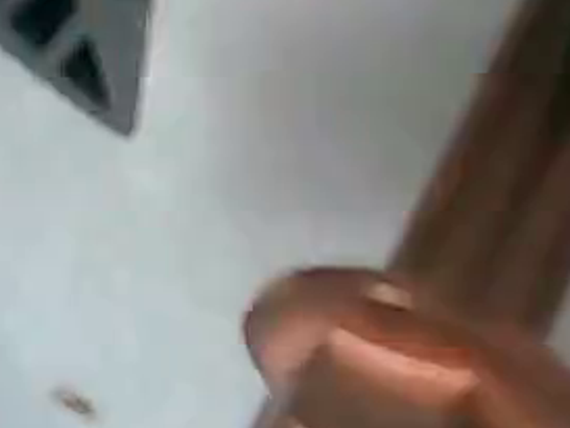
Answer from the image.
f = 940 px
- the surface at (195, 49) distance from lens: 14.2 cm
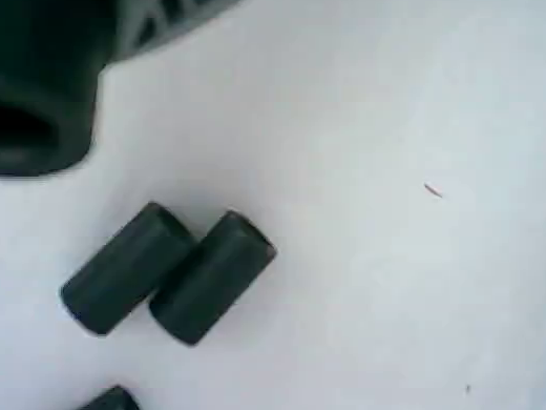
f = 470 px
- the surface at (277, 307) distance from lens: 27.3 cm
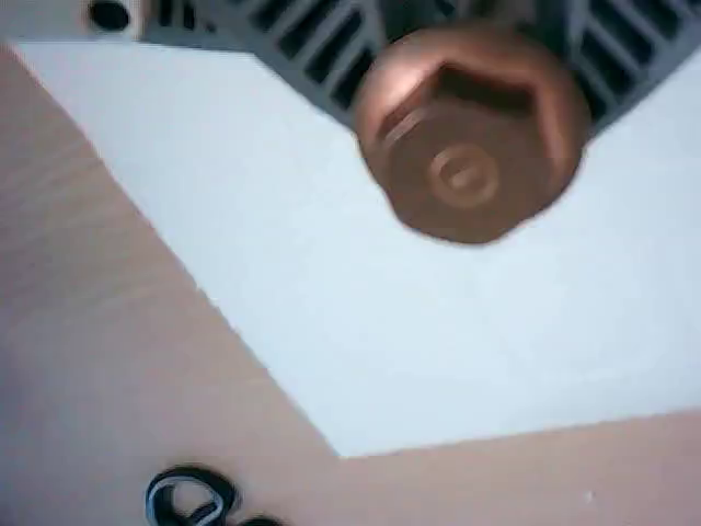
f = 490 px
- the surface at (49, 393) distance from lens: 19.8 cm
